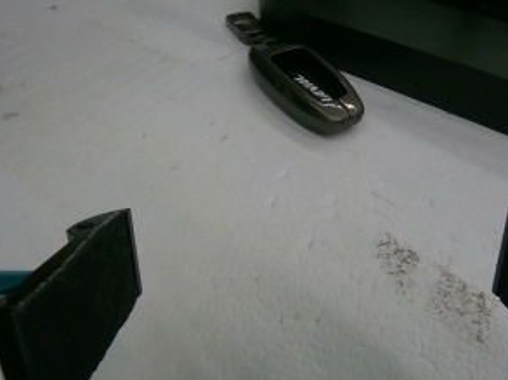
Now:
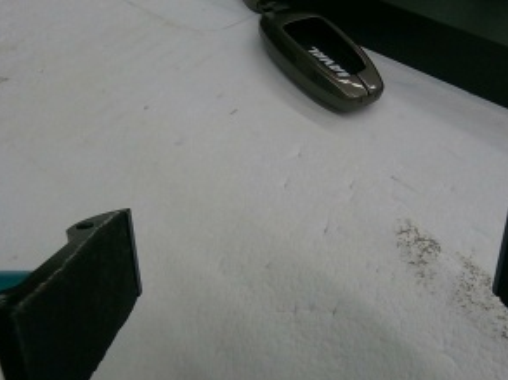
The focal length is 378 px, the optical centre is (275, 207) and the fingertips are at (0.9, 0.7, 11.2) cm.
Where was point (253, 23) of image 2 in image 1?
[243, 55]
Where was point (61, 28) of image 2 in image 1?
[67, 66]
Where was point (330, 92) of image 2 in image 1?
[314, 117]
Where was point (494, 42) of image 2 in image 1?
[466, 66]
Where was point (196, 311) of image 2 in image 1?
[189, 322]
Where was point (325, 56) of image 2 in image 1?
[309, 83]
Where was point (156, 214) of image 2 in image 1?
[153, 233]
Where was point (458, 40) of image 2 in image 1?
[432, 65]
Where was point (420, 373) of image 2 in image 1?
[398, 376]
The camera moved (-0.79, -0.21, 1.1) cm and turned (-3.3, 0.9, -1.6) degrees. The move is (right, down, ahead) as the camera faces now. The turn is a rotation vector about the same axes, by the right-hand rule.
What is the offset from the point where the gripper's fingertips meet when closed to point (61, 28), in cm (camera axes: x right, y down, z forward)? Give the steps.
In image 1: (67, 66)
Lens distortion: small
With the camera's turn undone = (67, 66) rotated by (3.3, -0.9, 1.6) degrees = (58, 33)
Shift in y = 33 - 28 = 5 px, too small to triangulate
Depth ~ 22.7 cm
Right of the camera ~ -13.0 cm
Down from the camera ~ -10.9 cm
Offset = (right, down, depth) - fingertips = (-13.0, -10.9, 22.7) - (0.9, 0.7, 11.2) = (-13.9, -11.6, 11.5) cm
Is that point where the fingertips would close? no
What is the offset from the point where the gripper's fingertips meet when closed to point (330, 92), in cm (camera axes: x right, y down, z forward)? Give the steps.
In image 1: (314, 117)
Lens distortion: small
With the camera's turn undone = (314, 117) rotated by (3.3, -0.9, 1.6) degrees = (311, 95)
Shift in x = 311 - 330 = -19 px
Pixels from centre = 311 - 275 = 36 px
Depth = (focal length * move right - pixels from centre * move ahead) / shift = (378 * (-0.79) - 36 * 1.1) / (-19) = (-298.62 - 39.6) / (-19) = -338.22 / (-19) = 17.8 cm
Right of the camera = (x - centre x) * depth / focal length = (330 - 275) * 17.8 / 378 = 2.6 cm
Down from the camera = (y - centre y) * depth / focal length = (92 - 207) * 17.8 / 378 = -5.4 cm
Offset = (right, down, depth) - fingertips = (2.6, -5.4, 17.8) - (0.9, 0.7, 11.2) = (1.7, -6.1, 6.6) cm
Is that point where the fingertips would close? no
